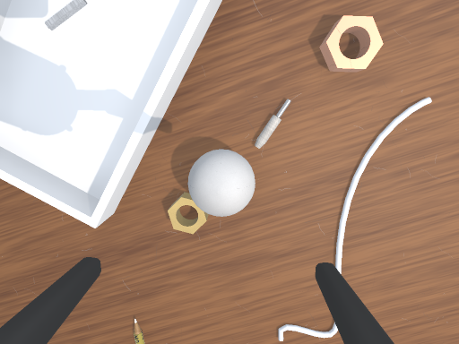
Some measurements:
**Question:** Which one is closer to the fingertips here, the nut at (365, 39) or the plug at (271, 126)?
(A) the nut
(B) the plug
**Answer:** B

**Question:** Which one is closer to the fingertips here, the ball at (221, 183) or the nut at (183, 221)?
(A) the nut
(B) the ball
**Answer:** B

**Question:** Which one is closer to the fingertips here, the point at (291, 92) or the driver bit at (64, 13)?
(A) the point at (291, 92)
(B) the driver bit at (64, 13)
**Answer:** A

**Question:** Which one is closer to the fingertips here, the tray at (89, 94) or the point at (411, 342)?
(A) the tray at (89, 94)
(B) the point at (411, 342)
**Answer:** A

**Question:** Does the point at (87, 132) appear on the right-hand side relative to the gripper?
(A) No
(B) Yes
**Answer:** A

